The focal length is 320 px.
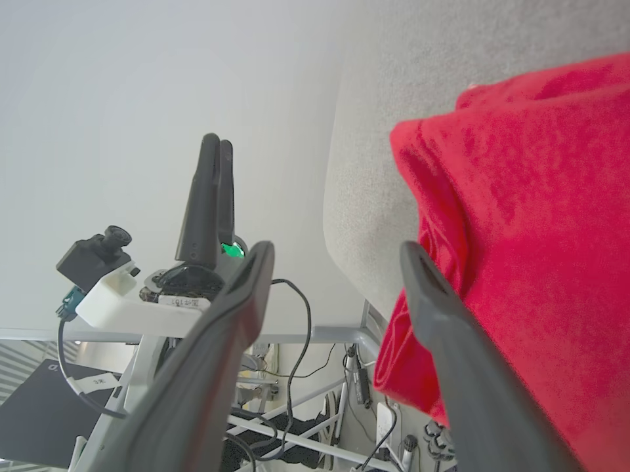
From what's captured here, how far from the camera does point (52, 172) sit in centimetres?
61.9

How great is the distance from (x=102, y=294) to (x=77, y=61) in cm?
54.7

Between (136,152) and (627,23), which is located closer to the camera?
(627,23)

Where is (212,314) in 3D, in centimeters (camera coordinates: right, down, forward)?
(-2.4, 1.8, 7.7)

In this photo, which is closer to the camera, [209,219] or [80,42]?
[209,219]

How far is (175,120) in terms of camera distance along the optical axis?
61.4cm

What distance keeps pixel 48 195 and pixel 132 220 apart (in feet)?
0.50

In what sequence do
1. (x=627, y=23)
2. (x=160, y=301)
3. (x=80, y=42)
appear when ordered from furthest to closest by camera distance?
(x=80, y=42)
(x=160, y=301)
(x=627, y=23)

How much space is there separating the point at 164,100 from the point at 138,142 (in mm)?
95

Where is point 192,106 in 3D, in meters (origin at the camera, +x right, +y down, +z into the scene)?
(-0.227, -0.242, 0.606)

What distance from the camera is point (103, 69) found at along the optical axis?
563 mm

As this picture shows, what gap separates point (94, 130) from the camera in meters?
0.60

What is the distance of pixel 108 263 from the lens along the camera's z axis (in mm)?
241

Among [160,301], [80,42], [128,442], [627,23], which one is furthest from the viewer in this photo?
[80,42]

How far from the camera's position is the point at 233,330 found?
0.246 feet

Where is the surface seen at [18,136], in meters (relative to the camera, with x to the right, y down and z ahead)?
(-0.535, -0.179, 0.587)

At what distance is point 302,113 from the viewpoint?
2.133 ft

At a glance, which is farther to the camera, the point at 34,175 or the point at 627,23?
the point at 34,175

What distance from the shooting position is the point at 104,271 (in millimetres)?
239

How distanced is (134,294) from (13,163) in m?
0.61

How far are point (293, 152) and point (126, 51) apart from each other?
33.6cm

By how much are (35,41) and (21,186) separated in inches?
10.35

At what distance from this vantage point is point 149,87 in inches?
22.94
